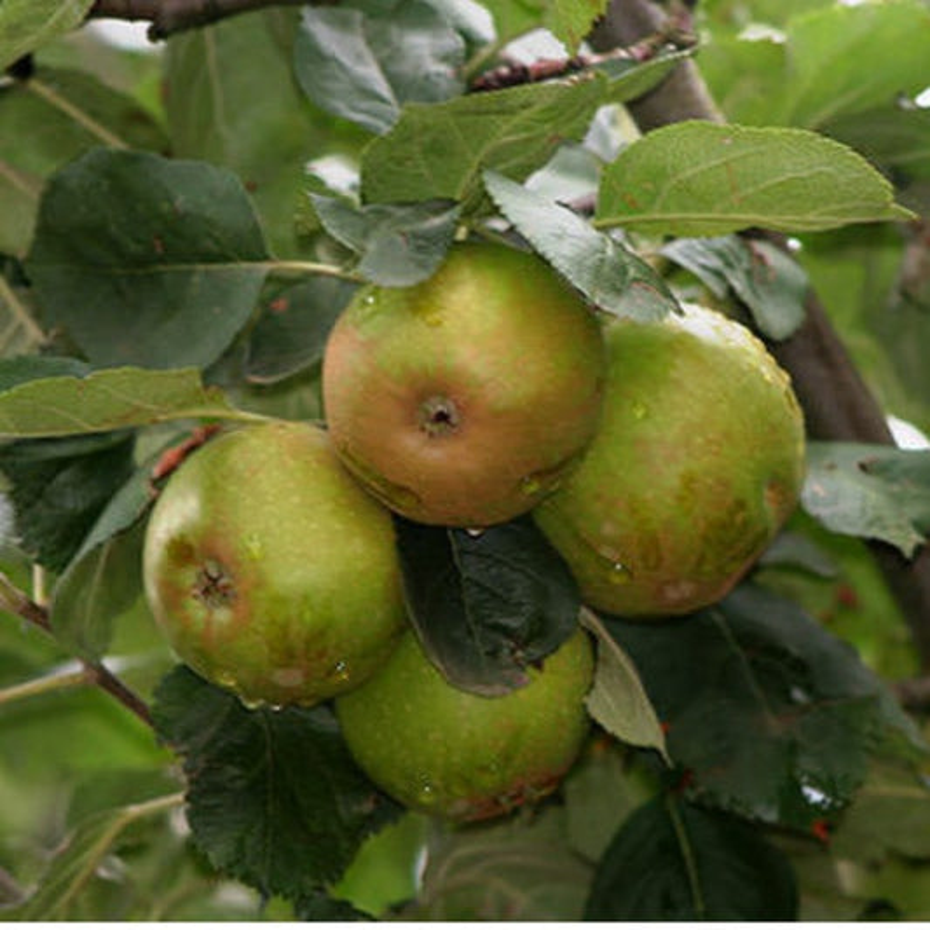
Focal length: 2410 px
Query: how wide the apple cluster seen at x=473, y=459 is in centimetres?
Result: Width-wise, the apple cluster seen at x=473, y=459 comes in at 15.8 cm.
Query: How far does the camera sit from the apple seen at x=681, y=468 in centimetres?
Result: The distance from the camera to the apple seen at x=681, y=468 is 57.3 cm.
Query: How long is the apple seen at x=681, y=468 in reality in centimetres?
Result: The estimate for the length of the apple seen at x=681, y=468 is 7.5 cm.
Query: What's the camera's distance to the apple cluster seen at x=473, y=459 in centimetres?
Result: The depth of the apple cluster seen at x=473, y=459 is 54.3 cm.
